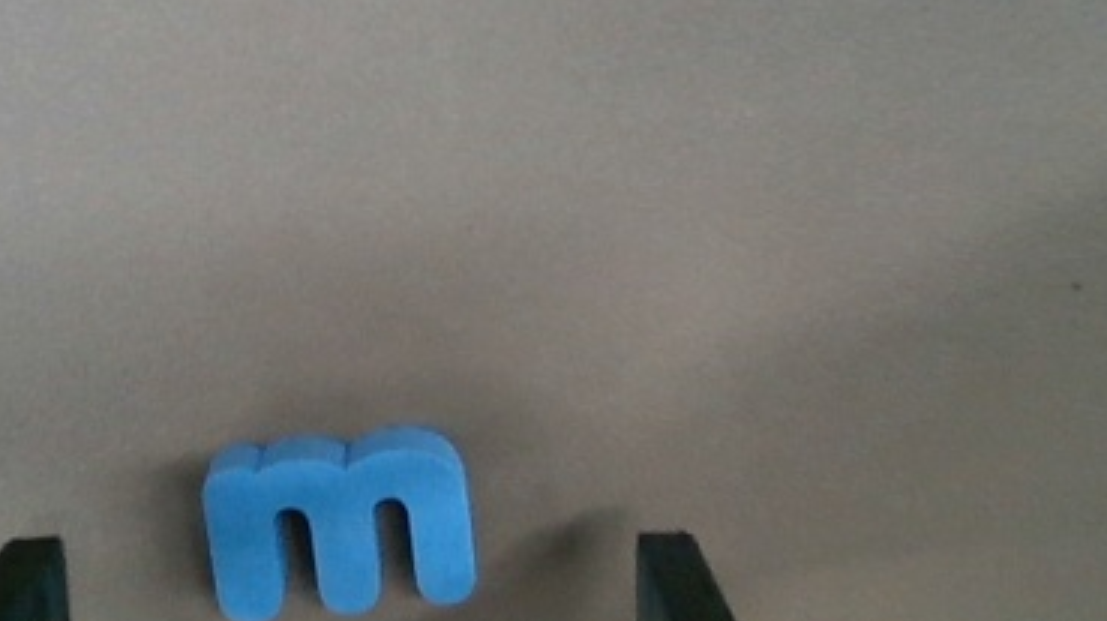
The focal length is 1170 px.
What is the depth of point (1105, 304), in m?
0.166
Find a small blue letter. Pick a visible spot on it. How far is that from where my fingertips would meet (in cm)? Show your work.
Where the fingertips would meet: pixel (353, 565), depth ≈ 16.4 cm
Small blue letter: pixel (325, 481), depth ≈ 16.0 cm
Ahead = object depth - fingertip depth = 16.0 - 16.4 = -0.4 cm
Right of the fingertips ≈ -0.4 cm
Down from the fingertips ≈ -1.3 cm
Distance = sqrt(ahead^2 + right^2 + down^2) = sqrt((-0.4)^2 + (-0.4)^2 + (-1.3)^2) = 1.4 cm
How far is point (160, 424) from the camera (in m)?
0.166
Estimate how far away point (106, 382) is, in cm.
16.5
